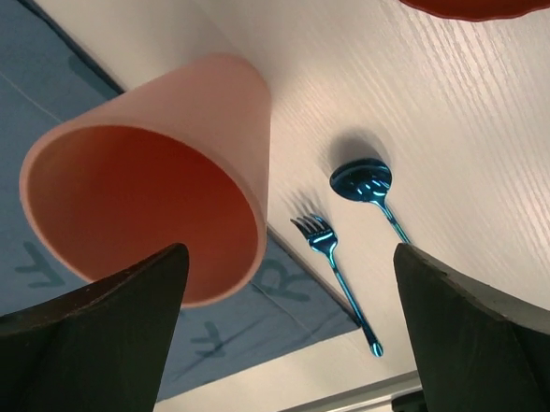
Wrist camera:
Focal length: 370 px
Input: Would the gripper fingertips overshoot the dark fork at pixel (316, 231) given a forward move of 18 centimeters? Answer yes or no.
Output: yes
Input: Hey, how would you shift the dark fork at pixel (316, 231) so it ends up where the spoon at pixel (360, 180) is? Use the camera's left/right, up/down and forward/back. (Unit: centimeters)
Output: 2.7 to the right / 3.8 up / 4.5 back
